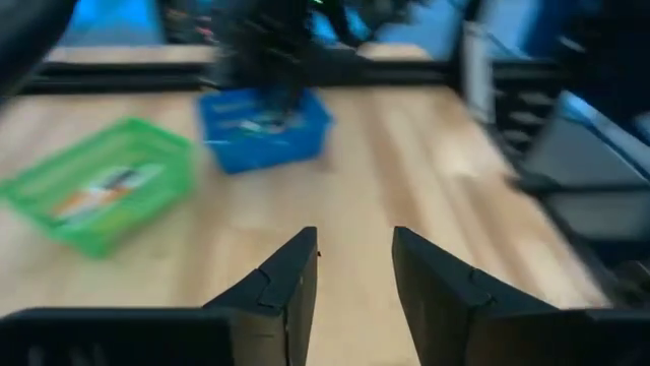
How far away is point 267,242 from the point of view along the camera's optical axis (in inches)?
13.19

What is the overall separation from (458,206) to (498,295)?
1.101 feet

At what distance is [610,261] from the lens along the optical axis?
12.79 inches

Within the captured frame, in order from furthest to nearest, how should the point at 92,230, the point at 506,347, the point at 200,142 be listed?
1. the point at 200,142
2. the point at 92,230
3. the point at 506,347

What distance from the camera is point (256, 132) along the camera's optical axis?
0.388 meters

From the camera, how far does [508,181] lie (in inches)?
16.07

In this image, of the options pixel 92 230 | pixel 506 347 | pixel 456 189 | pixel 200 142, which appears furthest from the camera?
pixel 200 142

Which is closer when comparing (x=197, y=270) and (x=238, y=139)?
(x=197, y=270)

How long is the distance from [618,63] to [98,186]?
0.812 metres

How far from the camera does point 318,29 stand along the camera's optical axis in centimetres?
33.0

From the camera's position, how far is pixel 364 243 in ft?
1.108

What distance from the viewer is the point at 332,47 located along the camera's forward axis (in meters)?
0.303

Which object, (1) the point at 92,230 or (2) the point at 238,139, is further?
(2) the point at 238,139

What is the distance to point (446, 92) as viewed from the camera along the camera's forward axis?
0.567 meters

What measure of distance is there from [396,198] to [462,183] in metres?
0.091

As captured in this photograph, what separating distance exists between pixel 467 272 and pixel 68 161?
41.4 centimetres

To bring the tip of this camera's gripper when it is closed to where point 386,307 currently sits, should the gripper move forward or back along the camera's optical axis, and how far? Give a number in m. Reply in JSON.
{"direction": "forward", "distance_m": 0.181}

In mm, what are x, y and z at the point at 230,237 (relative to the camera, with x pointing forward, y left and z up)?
(338, 100, -52)

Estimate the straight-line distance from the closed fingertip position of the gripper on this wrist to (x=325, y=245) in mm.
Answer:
229

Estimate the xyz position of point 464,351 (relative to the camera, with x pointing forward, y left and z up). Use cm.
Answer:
(6.3, -2.7, -3.2)

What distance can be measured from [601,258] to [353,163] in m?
0.281

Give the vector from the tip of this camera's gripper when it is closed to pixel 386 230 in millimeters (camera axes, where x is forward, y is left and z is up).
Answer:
(241, -53, -28)

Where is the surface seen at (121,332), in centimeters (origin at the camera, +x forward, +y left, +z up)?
(3.6, 2.3, -1.6)

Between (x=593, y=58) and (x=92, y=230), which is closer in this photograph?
(x=92, y=230)

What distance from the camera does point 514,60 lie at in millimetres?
614

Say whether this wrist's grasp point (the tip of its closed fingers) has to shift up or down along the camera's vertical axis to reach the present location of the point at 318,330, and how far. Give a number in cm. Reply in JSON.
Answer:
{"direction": "down", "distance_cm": 10.2}

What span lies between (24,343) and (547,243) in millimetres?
410
